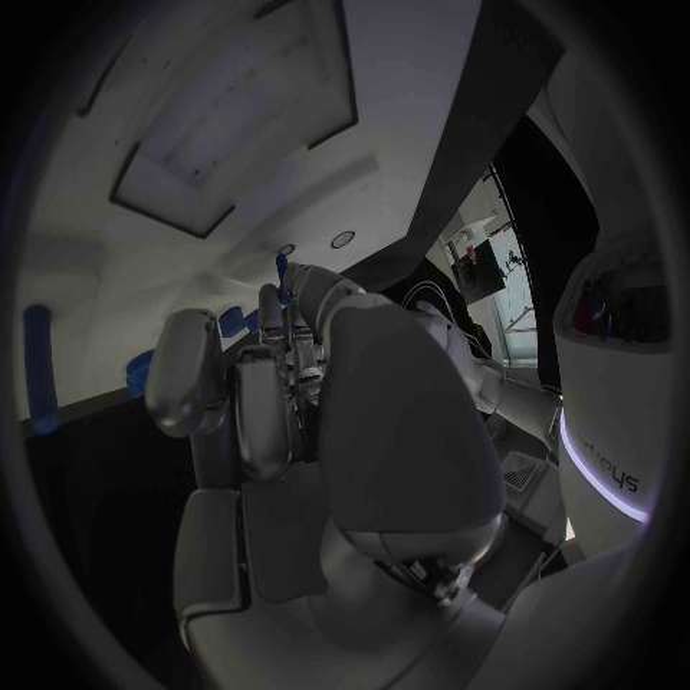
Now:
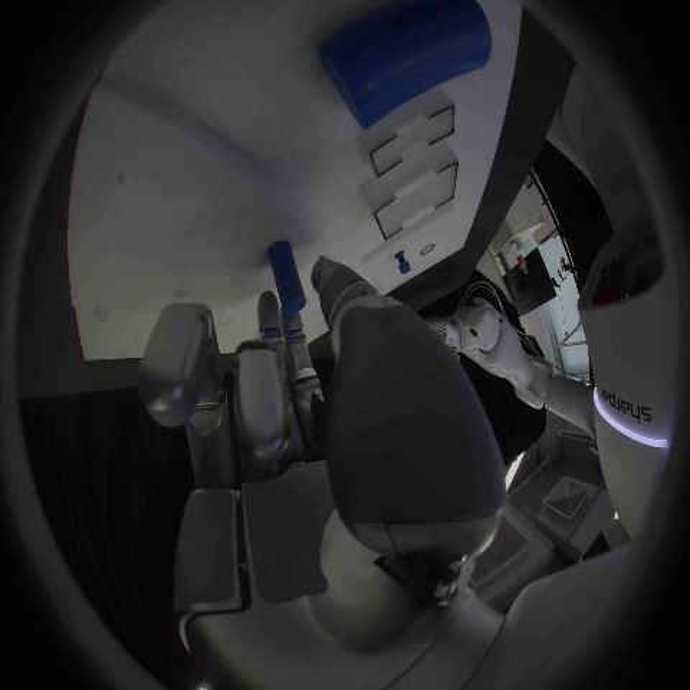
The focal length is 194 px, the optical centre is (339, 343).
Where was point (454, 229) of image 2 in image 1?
[390, 210]
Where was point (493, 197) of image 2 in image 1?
[454, 166]
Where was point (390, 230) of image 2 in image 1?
[207, 223]
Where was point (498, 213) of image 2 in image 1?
[456, 194]
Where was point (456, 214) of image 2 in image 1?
[390, 185]
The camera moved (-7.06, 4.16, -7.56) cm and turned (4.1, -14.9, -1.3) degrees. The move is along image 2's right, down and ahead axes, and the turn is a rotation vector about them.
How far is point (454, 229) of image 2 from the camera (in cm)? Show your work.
Same point in image 1: (390, 210)
Lens distortion: too large to triangulate
Depth ≈ 21.9 cm
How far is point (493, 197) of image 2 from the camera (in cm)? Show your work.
Same point in image 1: (454, 166)
Lens distortion: too large to triangulate
Depth ≈ 17.5 cm
